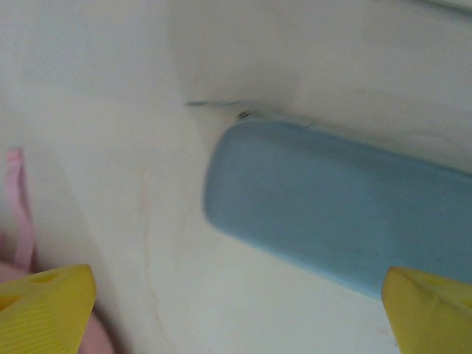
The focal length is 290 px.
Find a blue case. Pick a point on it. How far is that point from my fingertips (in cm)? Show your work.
Where the fingertips would meet: pixel (238, 280), depth ≈ 9.4 cm
Blue case: pixel (332, 214), depth ≈ 15.9 cm
Forward = object depth - fingertip depth = 15.9 - 9.4 = 6.5 cm
Right of the fingertips ≈ 5.2 cm
Down from the fingertips ≈ -1.3 cm
Total distance = √(forward² + right² + down²) = √(6.5² + 5.2² + (-1.3)²) = 8.4 cm
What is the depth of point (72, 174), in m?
0.288
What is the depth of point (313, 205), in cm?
16.3
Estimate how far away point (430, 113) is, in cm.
16.4
